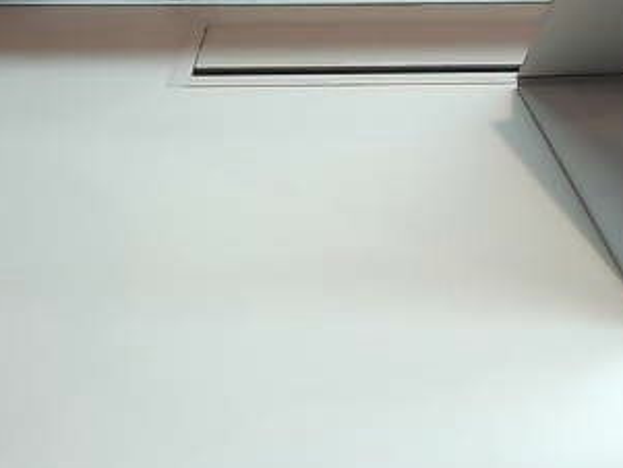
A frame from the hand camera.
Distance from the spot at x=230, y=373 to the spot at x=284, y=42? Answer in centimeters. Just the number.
33.0

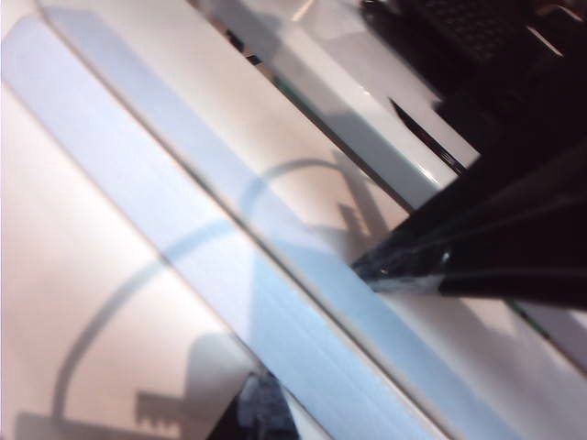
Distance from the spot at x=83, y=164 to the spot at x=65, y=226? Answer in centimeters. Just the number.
1.7

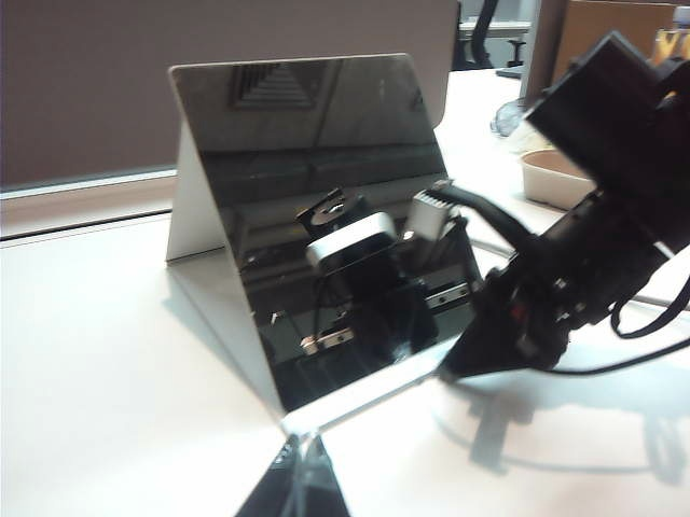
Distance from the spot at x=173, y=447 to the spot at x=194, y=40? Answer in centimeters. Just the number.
52.5

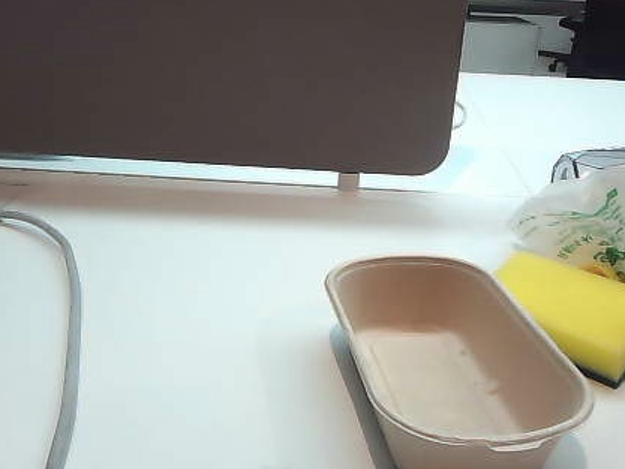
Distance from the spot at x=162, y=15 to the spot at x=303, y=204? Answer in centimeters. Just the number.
22.1

